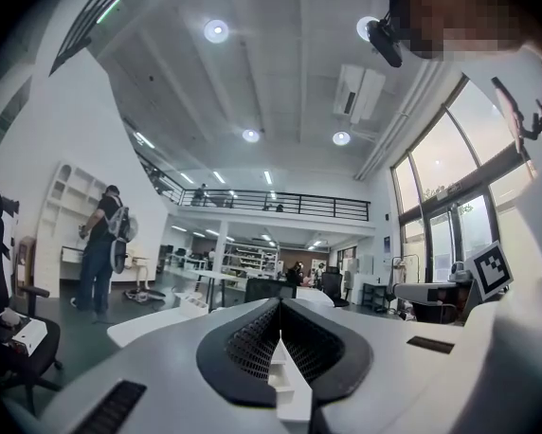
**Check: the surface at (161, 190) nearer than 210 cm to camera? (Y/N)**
N

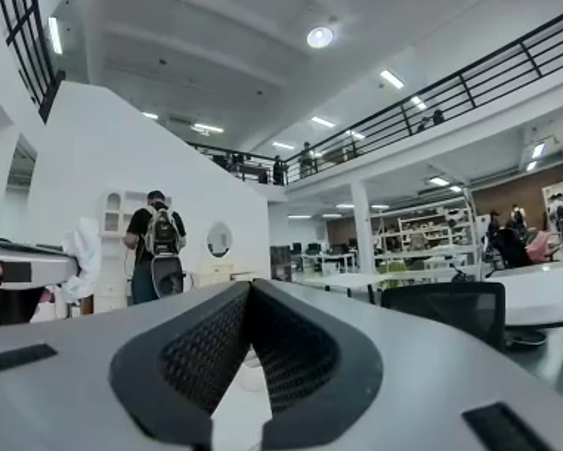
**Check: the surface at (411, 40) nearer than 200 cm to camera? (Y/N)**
N

